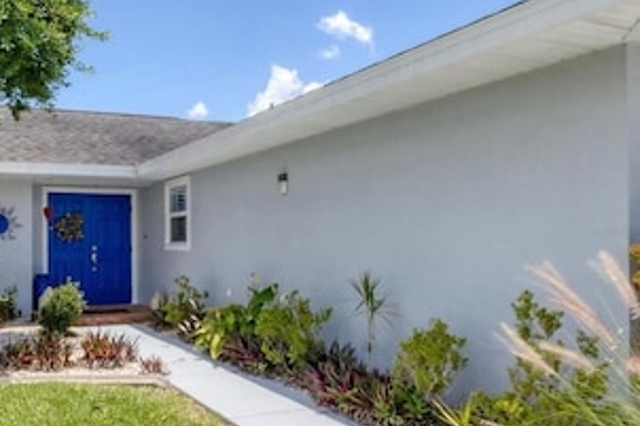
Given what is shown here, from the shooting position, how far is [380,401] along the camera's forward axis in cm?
583

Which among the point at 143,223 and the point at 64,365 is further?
the point at 143,223

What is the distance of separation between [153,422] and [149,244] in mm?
8087

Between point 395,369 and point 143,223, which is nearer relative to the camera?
point 395,369

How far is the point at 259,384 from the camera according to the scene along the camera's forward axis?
23.3 ft

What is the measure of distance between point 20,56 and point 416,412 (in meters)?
6.27

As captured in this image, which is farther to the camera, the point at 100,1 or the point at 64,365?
the point at 100,1

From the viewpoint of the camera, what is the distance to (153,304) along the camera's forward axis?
11.3 metres

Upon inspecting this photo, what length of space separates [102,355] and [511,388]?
15.3 feet

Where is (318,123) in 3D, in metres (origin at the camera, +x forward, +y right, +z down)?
(7.53, -0.08, -1.04)

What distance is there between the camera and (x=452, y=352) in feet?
19.0

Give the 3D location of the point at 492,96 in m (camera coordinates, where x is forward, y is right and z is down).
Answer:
(6.00, 1.46, -1.02)

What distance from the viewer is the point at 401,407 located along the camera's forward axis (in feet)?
19.3

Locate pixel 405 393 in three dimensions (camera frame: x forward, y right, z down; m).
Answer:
(5.89, 0.74, 1.68)

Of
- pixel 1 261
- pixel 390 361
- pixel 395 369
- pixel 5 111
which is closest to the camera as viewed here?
pixel 395 369

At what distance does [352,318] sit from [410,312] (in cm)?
111

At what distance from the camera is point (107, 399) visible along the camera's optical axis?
19.5 ft

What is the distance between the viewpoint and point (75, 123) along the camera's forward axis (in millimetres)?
13641

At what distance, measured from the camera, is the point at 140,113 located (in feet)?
53.2

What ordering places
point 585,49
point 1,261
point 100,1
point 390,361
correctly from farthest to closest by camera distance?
1. point 1,261
2. point 100,1
3. point 390,361
4. point 585,49

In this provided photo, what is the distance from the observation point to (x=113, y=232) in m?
12.8

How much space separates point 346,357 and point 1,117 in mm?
9731

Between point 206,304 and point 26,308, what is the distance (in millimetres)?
3801
